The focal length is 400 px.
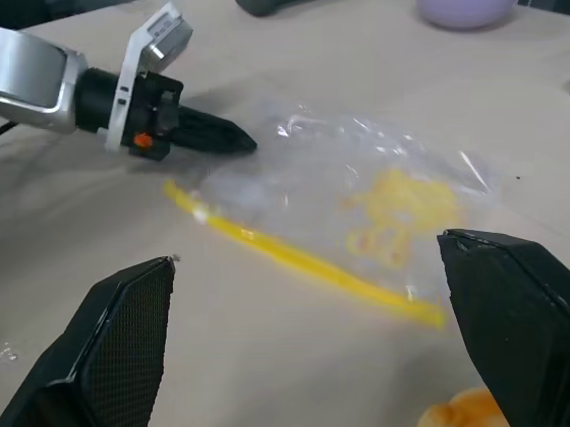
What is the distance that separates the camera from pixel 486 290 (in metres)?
0.079

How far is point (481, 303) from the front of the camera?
0.081m

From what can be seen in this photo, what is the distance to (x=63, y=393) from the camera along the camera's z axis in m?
0.056

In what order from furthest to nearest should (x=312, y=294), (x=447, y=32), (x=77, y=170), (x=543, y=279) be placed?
(x=447, y=32) > (x=77, y=170) > (x=312, y=294) > (x=543, y=279)

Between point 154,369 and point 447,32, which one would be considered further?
point 447,32

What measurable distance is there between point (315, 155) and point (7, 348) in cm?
25.1

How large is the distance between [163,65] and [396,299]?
0.243m

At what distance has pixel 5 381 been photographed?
19.9 cm

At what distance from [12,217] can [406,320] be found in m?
0.280

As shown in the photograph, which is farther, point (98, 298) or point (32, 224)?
point (32, 224)

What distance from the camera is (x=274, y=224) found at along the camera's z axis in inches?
11.22

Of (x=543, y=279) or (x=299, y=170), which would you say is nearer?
(x=543, y=279)

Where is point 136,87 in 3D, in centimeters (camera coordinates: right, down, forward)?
(-11.0, -9.4, 29.8)

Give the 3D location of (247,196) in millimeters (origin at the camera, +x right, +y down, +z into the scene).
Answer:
(-28, -13, 305)

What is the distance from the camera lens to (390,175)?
1.060ft

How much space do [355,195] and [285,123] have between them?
0.373ft

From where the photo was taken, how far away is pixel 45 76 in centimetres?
28.3

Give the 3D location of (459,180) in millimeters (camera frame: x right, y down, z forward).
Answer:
(136, -26, 320)

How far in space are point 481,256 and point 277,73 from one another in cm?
41.6

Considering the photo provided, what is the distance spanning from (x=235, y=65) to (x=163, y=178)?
0.706 ft

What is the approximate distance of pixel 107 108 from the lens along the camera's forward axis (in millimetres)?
301

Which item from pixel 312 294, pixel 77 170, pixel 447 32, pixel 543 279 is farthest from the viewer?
pixel 447 32

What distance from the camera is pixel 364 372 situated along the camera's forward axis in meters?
0.207
